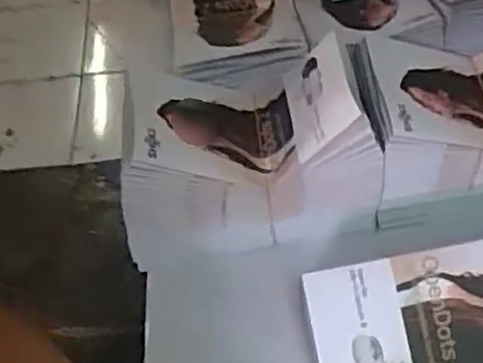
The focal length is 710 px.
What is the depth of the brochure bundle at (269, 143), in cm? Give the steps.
Edges: (121, 196), (380, 148)
True size: about 18.5 cm
Apparent size = sqrt((380 - 121)^2 + (196 - 148)^2) = 263 px
Distance from the camera = focal length * true size / apparent size = 710 * 18.5 / 263 = 49.9 cm
